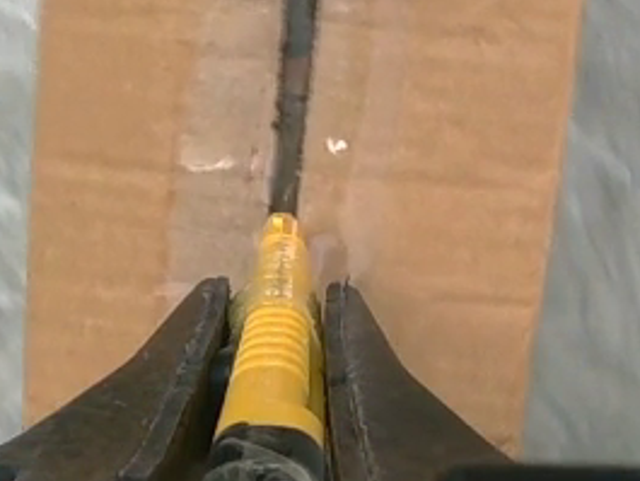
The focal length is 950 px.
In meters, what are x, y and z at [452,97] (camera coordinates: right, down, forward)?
(0.028, -0.030, 0.199)

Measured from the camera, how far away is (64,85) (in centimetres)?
20.2

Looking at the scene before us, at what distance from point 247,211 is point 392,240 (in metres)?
0.032

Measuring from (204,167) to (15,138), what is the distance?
0.537 feet

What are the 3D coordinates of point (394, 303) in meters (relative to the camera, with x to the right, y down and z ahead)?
(0.016, 0.013, 0.208)

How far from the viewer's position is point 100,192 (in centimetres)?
20.3

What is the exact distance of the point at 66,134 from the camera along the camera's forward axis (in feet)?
0.665

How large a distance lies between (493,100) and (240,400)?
0.114 metres

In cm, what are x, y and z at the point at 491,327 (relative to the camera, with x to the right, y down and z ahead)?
(3.7, 1.9, 20.7)

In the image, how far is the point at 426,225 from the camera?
0.670 ft

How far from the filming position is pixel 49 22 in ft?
0.658

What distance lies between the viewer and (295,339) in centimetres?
11.9

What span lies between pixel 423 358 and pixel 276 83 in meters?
0.068

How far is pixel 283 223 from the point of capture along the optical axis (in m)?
0.177

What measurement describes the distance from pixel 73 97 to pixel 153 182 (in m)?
0.025

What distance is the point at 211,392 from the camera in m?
0.119

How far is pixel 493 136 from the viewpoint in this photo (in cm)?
19.9

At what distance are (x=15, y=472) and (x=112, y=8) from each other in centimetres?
14.0
